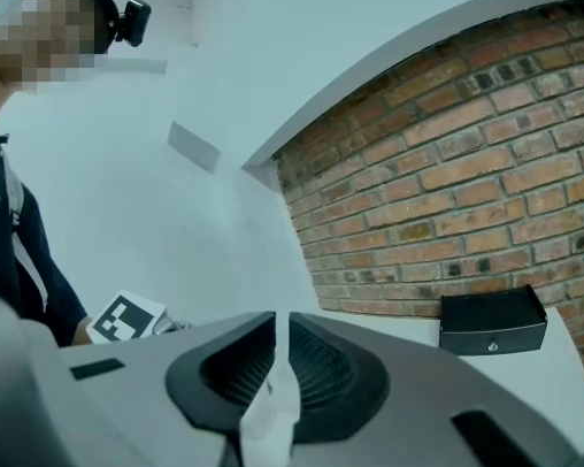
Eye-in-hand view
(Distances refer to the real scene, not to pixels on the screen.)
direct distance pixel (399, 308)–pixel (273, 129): 66.8 cm
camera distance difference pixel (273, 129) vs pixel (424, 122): 13.7 cm
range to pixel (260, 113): 46.7 cm
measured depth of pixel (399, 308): 47.6 cm
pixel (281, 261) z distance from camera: 65.6 cm
